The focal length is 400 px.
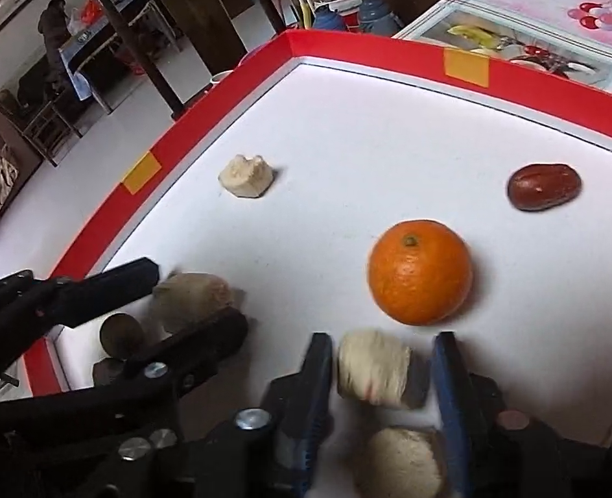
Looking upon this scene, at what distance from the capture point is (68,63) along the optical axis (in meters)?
2.688

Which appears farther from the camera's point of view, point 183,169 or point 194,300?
point 183,169

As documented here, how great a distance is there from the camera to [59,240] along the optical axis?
2.140 meters

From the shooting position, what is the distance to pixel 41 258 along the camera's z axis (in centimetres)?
215.9

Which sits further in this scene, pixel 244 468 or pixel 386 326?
pixel 386 326

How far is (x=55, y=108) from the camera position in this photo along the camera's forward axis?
2987 mm

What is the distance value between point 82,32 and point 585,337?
12.574 feet

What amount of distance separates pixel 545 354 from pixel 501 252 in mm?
41

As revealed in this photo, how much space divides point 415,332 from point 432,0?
1.525m

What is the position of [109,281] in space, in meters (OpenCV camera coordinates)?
(-0.088, 0.014, 0.161)

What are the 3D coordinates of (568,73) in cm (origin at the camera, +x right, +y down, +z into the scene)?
(14.4, -10.1, 17.4)

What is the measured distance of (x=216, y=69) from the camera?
999 millimetres

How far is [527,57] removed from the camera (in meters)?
0.192

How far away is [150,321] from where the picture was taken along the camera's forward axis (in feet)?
0.600

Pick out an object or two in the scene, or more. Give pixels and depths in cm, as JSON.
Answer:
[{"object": "pale chunk", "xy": [375, 369], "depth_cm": 10.4}, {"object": "orange", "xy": [421, 271], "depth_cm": 10.9}]

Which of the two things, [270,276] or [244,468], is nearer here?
[244,468]

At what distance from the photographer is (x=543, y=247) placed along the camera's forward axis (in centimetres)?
12.5

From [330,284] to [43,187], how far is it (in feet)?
12.018
